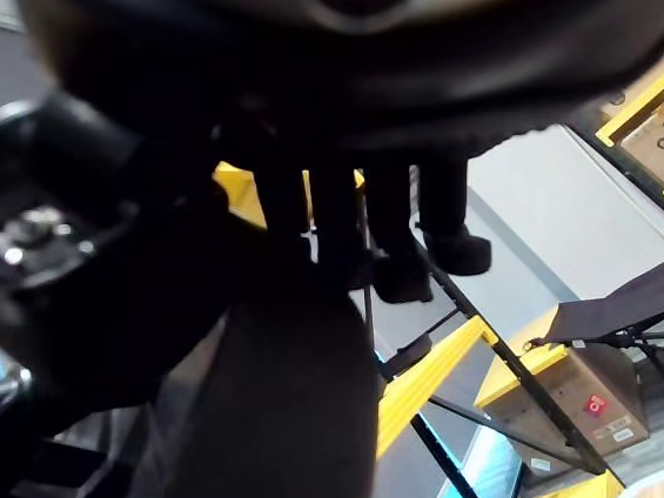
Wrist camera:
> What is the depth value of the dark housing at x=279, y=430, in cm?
Approximately 6.1 centimetres.
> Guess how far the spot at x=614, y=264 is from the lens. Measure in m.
I'd say 2.215 metres.
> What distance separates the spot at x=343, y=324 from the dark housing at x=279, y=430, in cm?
I get 2.2 centimetres.
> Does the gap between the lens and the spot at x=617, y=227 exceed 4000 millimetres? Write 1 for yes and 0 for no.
0
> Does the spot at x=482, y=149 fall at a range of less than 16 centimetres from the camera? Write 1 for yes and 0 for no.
1
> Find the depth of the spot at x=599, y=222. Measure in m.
The depth is 2.209 metres.
